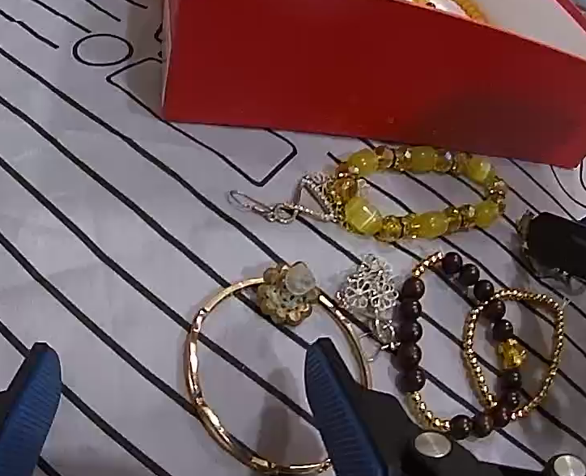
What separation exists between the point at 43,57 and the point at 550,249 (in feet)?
0.72

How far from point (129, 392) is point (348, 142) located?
13.1 cm

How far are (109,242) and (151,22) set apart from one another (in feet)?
0.41

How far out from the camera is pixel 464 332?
168 millimetres

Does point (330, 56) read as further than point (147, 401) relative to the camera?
Yes

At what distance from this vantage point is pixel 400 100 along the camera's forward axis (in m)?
0.19

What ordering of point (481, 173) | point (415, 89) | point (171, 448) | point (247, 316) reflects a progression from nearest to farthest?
point (171, 448)
point (247, 316)
point (415, 89)
point (481, 173)

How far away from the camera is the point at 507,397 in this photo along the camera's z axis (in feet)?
0.50

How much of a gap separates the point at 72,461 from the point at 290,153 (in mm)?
131

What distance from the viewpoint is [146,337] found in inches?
5.20

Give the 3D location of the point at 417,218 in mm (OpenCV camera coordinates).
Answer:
(47, -7, 184)

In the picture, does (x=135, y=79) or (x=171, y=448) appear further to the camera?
(x=135, y=79)

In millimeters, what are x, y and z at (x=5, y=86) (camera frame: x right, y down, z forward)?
(-108, -59, 161)

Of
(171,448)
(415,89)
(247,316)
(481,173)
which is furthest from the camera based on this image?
(481,173)

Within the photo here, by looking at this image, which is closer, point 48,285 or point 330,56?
point 48,285

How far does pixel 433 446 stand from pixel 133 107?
0.15 meters

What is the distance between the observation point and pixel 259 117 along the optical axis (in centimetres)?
18.3

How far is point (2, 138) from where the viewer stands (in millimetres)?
148

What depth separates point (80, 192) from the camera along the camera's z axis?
0.486ft

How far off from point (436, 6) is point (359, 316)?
255mm

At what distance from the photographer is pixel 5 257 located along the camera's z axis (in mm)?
128

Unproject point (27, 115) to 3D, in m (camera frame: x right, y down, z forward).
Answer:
(-0.094, -0.045, 0.157)

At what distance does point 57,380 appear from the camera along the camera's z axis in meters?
0.11
